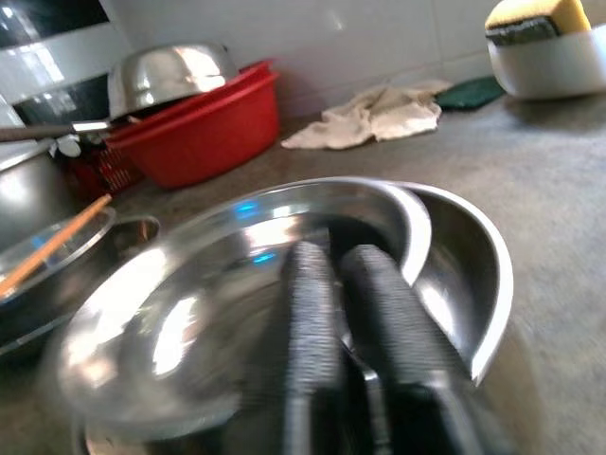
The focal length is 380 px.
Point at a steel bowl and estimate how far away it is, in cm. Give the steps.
Pixel: (156, 76)
Opposite edges: (108, 91), (227, 55)
Apparent span = √((227 - 108)² + (91 - 55)²) = 124 px
True span ≈ 17.0 cm
Distance from the camera = focal length · true span / apparent span = 380 · 17.0 / 124 = 52.1 cm
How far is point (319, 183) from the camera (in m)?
0.204
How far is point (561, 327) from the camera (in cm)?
14.0
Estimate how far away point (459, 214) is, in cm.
16.3
